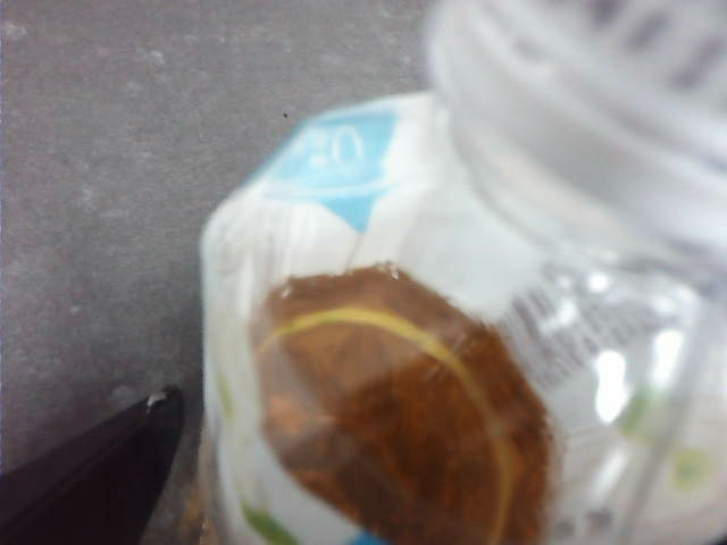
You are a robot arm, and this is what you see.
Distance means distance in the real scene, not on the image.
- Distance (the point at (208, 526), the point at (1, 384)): 10 centimetres
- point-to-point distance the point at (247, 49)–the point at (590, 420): 36 centimetres
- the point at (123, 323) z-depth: 23 centimetres
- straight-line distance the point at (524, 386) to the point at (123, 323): 19 centimetres
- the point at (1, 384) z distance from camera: 20 centimetres
